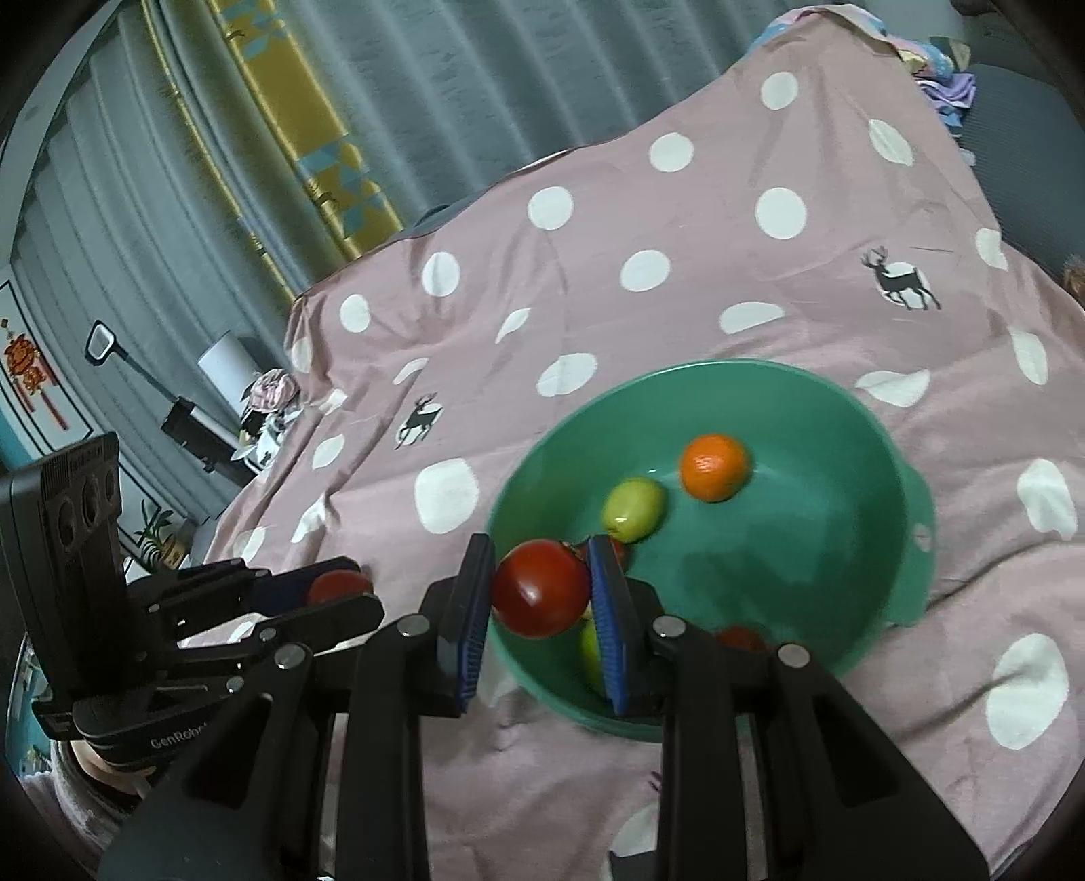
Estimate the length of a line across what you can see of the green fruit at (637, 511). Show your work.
Physical span ≈ 3.7 cm
Edges: (607, 497), (660, 523)
Span in the image = sqrt((660 - 607)^2 + (523 - 497)^2) = 59 px
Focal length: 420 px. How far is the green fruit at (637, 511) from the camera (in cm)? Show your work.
Depth = focal length * physical span / span in the image = 420 * 3.7 / 59 = 26.3 cm
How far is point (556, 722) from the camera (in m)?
0.161
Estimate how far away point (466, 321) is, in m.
0.642
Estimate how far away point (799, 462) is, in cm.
21.5
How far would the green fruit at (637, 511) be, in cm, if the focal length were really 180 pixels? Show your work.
Depth = focal length * physical span / span in the image = 180 * 3.7 / 59 = 11.3 cm
